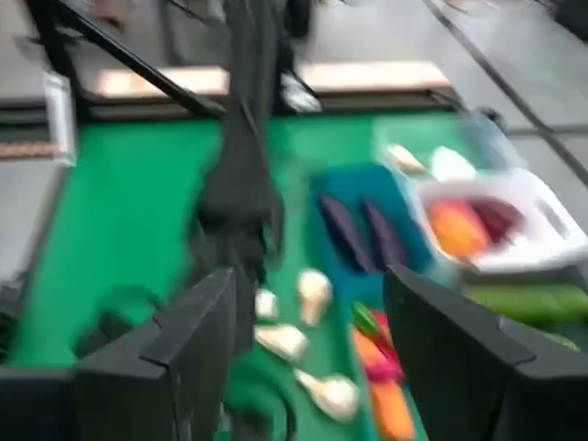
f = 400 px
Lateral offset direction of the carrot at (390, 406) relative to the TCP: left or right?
Right, judging by the image.

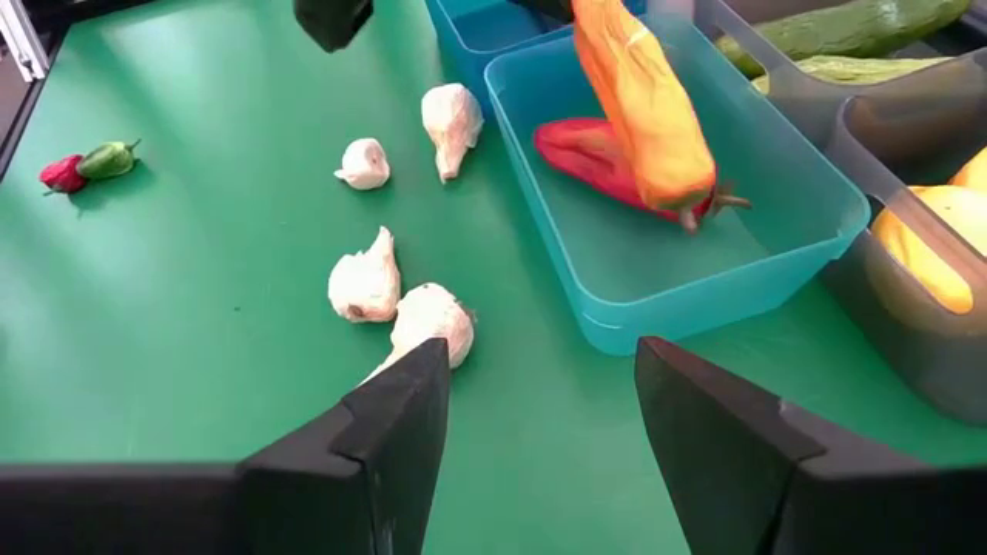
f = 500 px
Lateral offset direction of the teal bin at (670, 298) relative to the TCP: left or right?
Right, judging by the image.

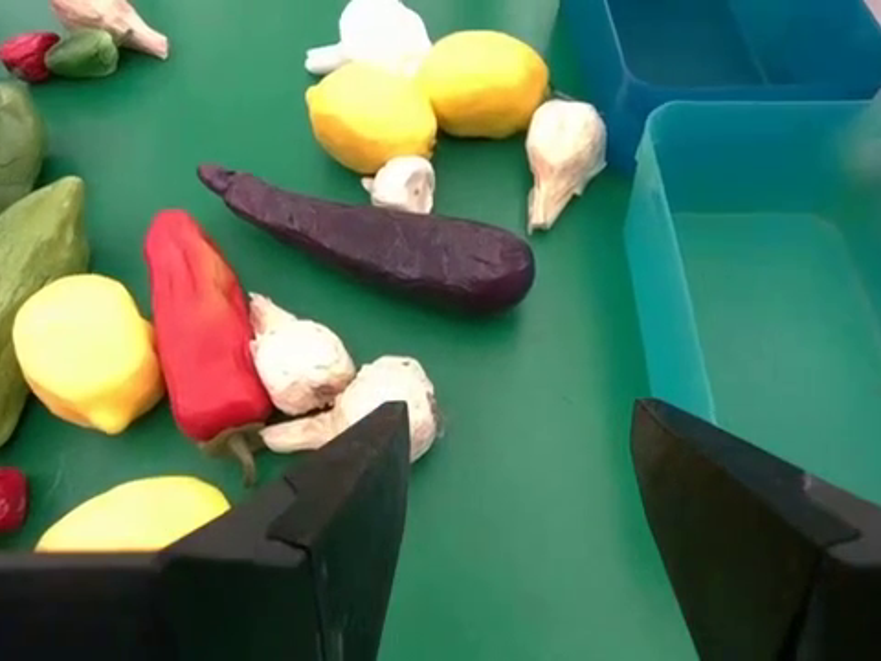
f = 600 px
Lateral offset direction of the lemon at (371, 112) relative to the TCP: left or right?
Left, judging by the image.

